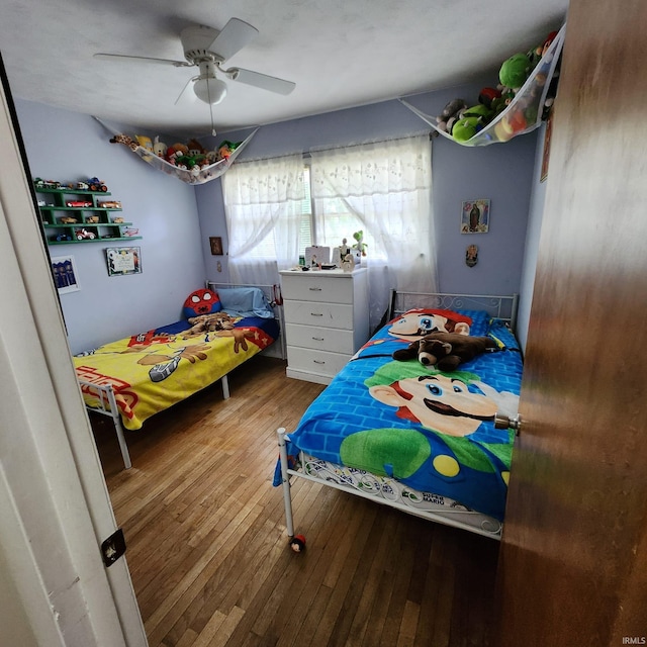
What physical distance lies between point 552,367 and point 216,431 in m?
2.47

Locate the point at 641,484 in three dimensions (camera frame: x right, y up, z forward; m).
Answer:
(0.31, -0.16, 0.33)

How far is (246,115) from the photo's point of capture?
318 centimetres

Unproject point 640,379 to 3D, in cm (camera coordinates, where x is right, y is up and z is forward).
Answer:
(33, -6, 34)

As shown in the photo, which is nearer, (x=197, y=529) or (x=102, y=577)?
(x=102, y=577)

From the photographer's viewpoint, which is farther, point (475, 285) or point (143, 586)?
point (475, 285)

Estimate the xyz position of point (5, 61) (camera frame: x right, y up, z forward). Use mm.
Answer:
(-1954, 1613, 2041)

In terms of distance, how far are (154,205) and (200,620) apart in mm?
3593

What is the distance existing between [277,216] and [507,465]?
3.18m

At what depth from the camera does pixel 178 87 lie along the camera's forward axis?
2469 millimetres

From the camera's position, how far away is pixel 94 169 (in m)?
3.04

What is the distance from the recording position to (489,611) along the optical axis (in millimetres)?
1332

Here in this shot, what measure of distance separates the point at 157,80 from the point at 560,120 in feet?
8.74

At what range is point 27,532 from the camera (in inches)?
18.5

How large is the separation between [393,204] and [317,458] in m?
2.46

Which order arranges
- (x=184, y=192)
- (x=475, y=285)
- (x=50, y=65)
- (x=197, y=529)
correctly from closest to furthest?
(x=197, y=529) → (x=50, y=65) → (x=475, y=285) → (x=184, y=192)

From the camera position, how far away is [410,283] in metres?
3.24

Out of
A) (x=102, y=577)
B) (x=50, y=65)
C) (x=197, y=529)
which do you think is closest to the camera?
(x=102, y=577)

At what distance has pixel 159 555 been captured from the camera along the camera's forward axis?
1.63 metres

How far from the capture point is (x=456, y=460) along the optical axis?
1.28m

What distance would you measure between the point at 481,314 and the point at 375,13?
87.0 inches

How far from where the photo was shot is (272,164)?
352 centimetres

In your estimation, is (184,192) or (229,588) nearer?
(229,588)
